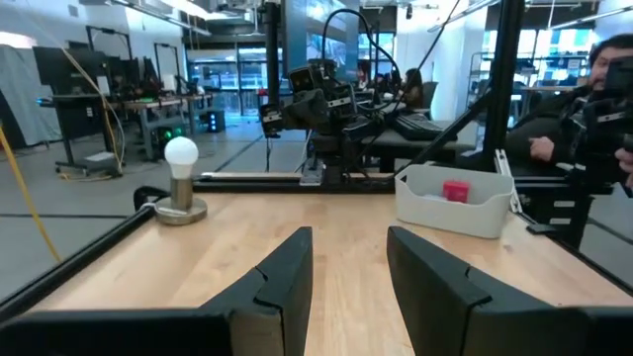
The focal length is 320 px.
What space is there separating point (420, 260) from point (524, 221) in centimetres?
62.1

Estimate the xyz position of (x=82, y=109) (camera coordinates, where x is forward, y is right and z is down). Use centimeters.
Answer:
(400.4, -298.7, -91.3)

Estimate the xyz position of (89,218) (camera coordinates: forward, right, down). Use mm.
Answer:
(2737, -1980, 315)

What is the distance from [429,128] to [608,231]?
240.8cm

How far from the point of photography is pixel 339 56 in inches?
59.24

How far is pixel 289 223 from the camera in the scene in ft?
1.943

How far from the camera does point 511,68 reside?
0.663 metres

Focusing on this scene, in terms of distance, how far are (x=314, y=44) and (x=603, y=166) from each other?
3.257 ft

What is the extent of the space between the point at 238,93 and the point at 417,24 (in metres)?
3.054

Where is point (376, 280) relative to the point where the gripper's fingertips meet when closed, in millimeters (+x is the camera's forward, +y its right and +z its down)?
(308, 65, 110)

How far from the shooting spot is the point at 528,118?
5.737 feet

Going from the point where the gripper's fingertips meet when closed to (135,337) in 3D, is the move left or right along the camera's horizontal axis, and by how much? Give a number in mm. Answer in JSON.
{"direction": "left", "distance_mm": 31}

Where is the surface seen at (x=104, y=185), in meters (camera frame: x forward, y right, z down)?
(3.593, -2.429, 0.044)

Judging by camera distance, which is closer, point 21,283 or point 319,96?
point 319,96

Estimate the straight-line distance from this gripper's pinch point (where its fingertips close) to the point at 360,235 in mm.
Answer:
440

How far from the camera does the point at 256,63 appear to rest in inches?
209.03

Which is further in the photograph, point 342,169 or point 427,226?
point 342,169

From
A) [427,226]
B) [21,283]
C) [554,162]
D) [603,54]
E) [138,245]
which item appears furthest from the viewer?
[21,283]

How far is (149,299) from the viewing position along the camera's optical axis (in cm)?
38.7

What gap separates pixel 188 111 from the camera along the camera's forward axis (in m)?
5.384

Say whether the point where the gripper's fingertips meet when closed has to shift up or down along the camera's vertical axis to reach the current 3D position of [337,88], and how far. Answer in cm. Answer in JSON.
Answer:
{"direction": "up", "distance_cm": 19.1}

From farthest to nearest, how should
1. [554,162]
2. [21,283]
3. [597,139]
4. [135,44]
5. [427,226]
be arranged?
1. [135,44]
2. [21,283]
3. [554,162]
4. [597,139]
5. [427,226]

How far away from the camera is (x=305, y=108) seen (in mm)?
555

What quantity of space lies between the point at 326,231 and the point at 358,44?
1.416 meters

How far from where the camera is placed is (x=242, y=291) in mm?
64

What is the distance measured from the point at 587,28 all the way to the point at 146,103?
6306 millimetres

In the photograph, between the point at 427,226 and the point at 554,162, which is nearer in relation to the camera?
the point at 427,226
